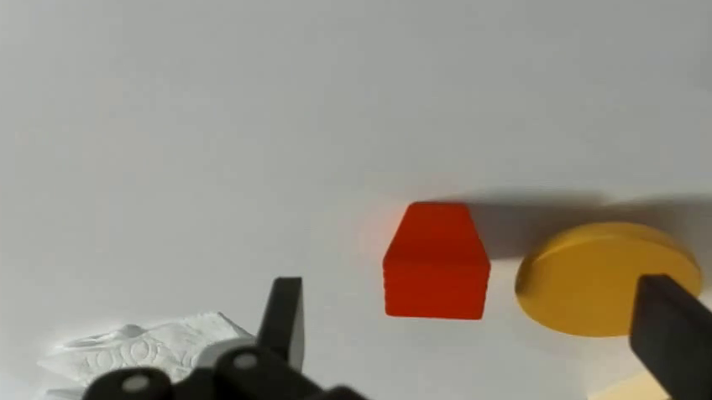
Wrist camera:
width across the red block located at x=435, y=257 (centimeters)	4
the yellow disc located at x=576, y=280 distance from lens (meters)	0.26
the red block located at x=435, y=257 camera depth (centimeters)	24
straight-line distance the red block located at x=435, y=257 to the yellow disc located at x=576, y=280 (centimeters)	6
